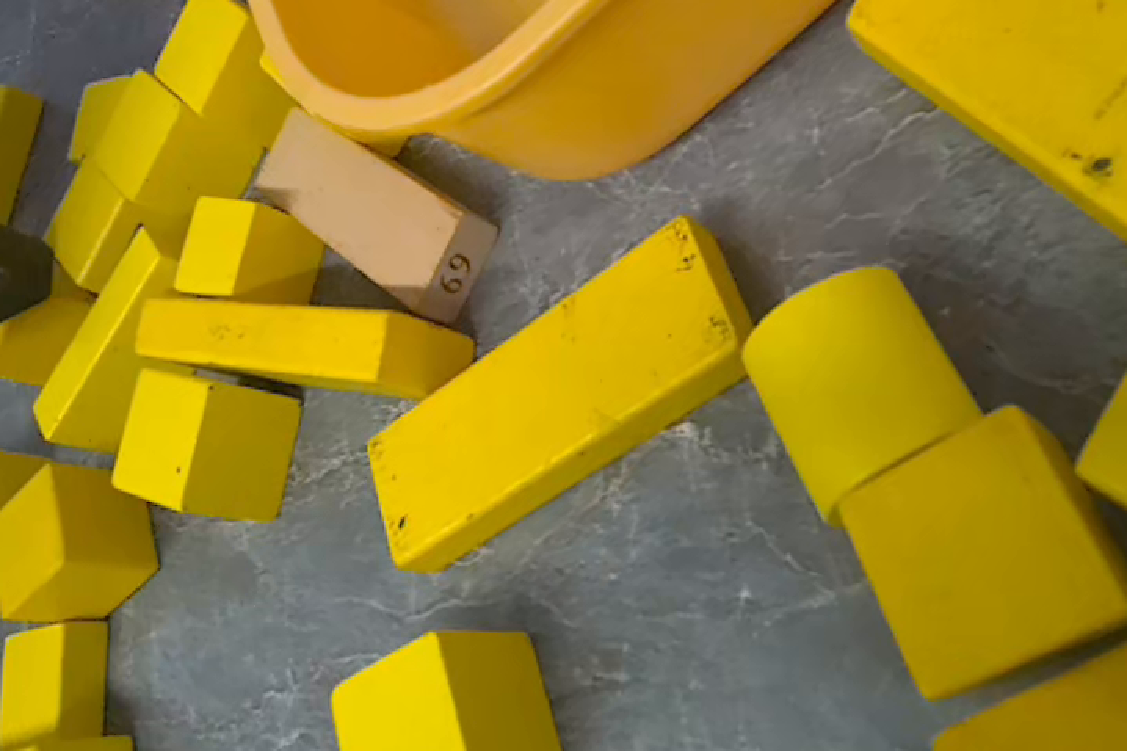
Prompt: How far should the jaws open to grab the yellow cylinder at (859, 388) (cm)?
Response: 2.8 cm.

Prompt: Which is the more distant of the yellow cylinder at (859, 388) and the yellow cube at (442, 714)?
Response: The yellow cube.

